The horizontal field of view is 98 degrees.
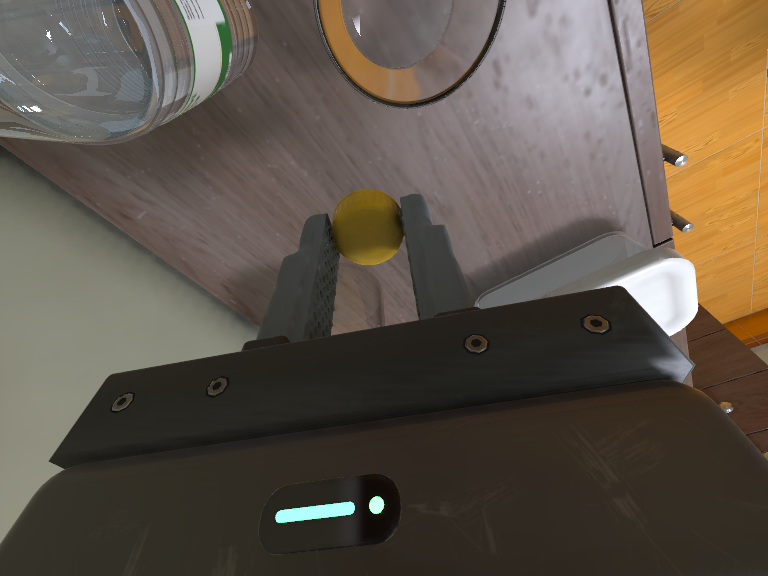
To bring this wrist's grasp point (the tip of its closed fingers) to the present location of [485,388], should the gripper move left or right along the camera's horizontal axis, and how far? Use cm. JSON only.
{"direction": "right", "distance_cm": 2.3}

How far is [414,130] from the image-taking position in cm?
25.5

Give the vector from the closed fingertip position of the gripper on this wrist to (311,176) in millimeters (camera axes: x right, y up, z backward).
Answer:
(-53, 63, -125)

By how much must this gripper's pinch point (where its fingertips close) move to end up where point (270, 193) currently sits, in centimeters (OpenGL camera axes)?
(-8.9, 5.2, -13.3)

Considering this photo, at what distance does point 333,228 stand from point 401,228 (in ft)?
0.092

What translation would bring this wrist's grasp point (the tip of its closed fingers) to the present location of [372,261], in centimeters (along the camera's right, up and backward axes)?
(0.2, -1.7, 0.2)

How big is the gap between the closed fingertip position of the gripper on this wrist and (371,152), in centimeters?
13.9

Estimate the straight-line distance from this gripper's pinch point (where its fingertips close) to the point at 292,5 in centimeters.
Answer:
16.3

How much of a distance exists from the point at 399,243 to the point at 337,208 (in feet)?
0.098

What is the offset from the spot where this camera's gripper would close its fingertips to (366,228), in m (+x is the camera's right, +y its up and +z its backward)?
(0.000, -0.004, 0.013)

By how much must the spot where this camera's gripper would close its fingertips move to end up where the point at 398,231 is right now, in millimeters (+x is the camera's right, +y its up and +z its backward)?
(13, -5, 11)

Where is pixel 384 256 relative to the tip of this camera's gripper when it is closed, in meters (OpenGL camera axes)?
(0.007, -0.015, 0.004)

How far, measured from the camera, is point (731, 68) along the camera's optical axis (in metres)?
0.918

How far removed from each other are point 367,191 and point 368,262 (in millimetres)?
30

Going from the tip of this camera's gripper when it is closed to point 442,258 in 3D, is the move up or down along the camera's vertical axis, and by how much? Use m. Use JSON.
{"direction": "down", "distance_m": 0.020}

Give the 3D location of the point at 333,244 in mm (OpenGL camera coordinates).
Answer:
(-22, 19, -145)

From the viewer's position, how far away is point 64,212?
277 mm

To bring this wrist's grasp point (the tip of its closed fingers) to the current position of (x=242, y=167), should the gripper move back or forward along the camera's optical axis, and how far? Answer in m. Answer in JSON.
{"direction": "forward", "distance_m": 0.118}

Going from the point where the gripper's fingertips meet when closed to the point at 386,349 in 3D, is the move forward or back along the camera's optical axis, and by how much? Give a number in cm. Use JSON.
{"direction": "back", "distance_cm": 8.6}

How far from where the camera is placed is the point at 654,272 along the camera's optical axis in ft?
0.871
